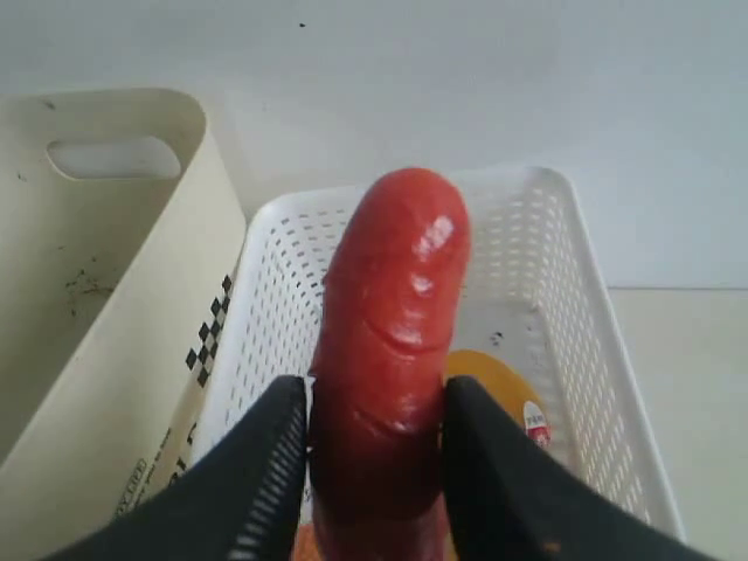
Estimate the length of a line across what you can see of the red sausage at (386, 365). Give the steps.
Actual size ~ 2.5 cm
Endpoints: (313, 359), (445, 370)
Size in the image = sqrt((445 - 313)**2 + (370 - 359)**2) = 132 px
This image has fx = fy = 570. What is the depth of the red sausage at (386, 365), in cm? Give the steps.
Distance = focal length * actual size / size in the image = 570 * 2.5 / 132 = 10.8 cm
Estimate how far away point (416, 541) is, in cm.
10.4
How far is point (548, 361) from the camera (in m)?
0.29
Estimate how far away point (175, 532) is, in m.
0.07
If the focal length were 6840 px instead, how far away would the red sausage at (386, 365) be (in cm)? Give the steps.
Distance = focal length * actual size / size in the image = 6840 * 2.5 / 132 = 129.5 cm
